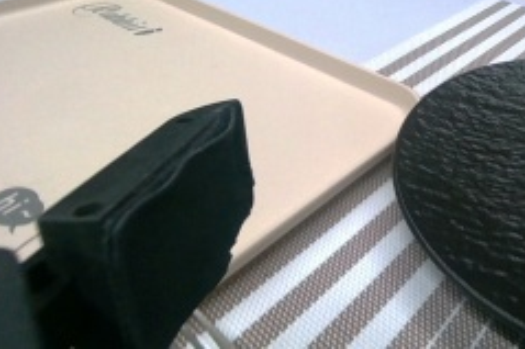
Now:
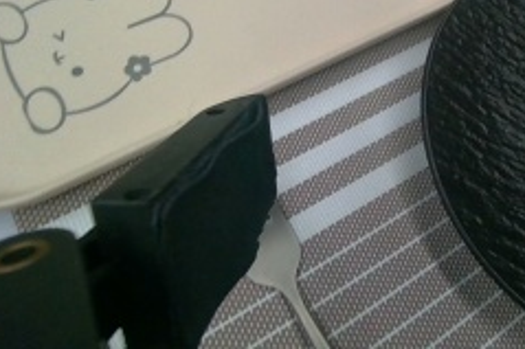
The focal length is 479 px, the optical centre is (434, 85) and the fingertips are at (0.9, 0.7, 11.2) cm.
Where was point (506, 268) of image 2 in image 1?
out of view
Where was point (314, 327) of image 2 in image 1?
out of view
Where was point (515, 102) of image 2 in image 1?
[495, 193]
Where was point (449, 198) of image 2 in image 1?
[474, 288]
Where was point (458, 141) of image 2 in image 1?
[456, 237]
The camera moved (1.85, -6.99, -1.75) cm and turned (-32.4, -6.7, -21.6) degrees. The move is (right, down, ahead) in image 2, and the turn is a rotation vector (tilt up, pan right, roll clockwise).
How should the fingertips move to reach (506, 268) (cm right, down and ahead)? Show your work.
Match in image 1: out of view, so can't triangulate
Depth by eye ≈ 19.1 cm
Right of the camera = (x - centre x) · depth / focal length = (506 - 434) · 19.1 / 479 = 2.9 cm
Down from the camera = (y - centre y) · depth / focal length = (268 - 85) · 19.1 / 479 = 7.3 cm
Offset = (right, down, depth) - fingertips = (2.9, 7.3, 19.1) - (0.9, 0.7, 11.2) = (2.0, 6.6, 7.9) cm
Between the fingers? no
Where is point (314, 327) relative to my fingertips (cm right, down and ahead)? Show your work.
Match in image 1: out of view, so can't triangulate
Depth by eye ≈ 18.7 cm
Right of the camera ≈ -4.7 cm
Down from the camera ≈ 9.6 cm
Offset = (right, down, depth) - fingertips = (-4.7, 9.6, 18.7) - (0.9, 0.7, 11.2) = (-5.6, 8.9, 7.5) cm
Between the fingers? no
